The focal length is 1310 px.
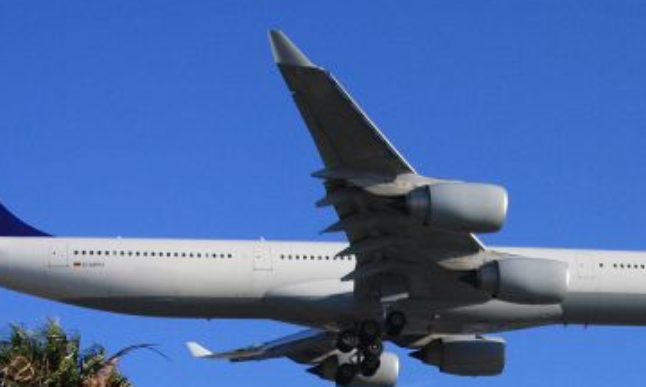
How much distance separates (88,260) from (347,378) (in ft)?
21.5

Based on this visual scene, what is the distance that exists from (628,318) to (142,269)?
10769 millimetres

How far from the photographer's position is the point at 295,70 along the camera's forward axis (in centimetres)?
2173

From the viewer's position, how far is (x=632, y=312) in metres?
28.9

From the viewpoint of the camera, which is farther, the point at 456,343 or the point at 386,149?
the point at 456,343

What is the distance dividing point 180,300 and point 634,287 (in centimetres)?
996

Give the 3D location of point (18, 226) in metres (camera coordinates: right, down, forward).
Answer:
(-6.71, 0.73, 29.21)

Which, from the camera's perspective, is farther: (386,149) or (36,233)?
(36,233)

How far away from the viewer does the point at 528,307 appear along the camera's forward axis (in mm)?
28267

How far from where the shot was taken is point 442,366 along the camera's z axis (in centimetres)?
3056

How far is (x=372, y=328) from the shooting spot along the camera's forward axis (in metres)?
28.3

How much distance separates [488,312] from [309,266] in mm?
3999

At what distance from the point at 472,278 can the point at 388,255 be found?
5.89 feet

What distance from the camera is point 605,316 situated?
2894 cm

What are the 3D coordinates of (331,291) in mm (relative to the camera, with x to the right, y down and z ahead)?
(174, 2096, 28104)

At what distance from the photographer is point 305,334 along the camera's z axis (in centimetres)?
3222

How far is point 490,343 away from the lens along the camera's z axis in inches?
1194

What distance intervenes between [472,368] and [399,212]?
626 cm

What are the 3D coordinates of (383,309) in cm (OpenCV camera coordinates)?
(129, 249, 2819)

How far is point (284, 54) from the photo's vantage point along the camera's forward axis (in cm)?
2154
